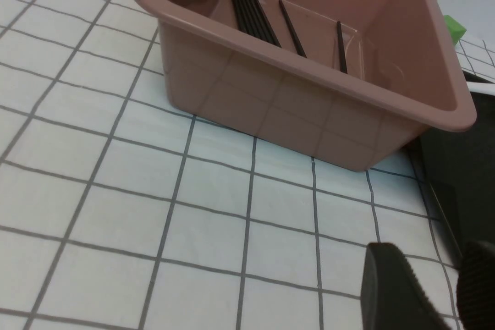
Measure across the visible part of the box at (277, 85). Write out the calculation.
Actual span ≈ 19.7 cm
Edge pixels: (166, 85), (467, 85)
Span in pixels = 467 - 166 = 301 px
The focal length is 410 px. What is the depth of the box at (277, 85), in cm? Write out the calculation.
Distance from the camera = focal length × actual span / span in pixels = 410 × 19.7 / 301 = 26.8 cm
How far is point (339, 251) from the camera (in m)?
0.27
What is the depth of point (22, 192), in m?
0.22
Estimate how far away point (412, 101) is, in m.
0.24
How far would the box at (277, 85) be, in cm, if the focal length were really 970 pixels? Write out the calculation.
Distance from the camera = focal length × actual span / span in pixels = 970 × 19.7 / 301 = 63.5 cm
